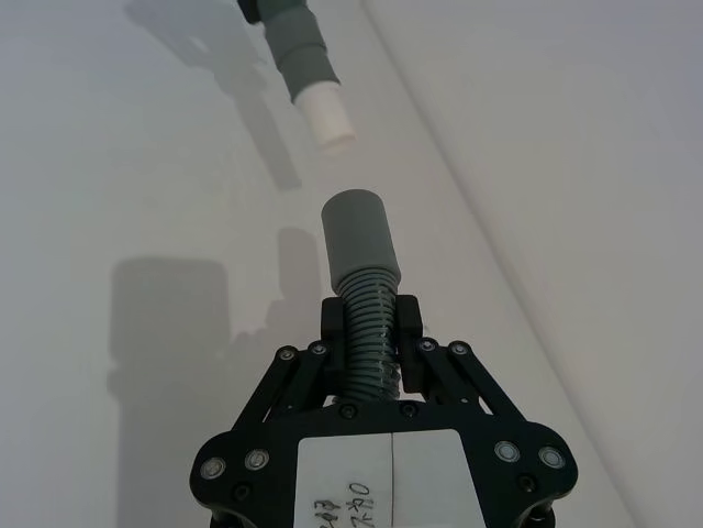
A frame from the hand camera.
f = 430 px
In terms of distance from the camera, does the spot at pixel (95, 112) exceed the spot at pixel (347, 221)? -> yes
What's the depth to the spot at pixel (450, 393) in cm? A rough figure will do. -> 13 centimeters
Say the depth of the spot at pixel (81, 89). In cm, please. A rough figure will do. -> 26 centimeters
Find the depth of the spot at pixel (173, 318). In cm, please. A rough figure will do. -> 23 centimeters
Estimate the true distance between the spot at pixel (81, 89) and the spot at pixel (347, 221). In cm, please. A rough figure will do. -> 20 centimeters
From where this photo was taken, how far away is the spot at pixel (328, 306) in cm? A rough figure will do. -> 17 centimeters
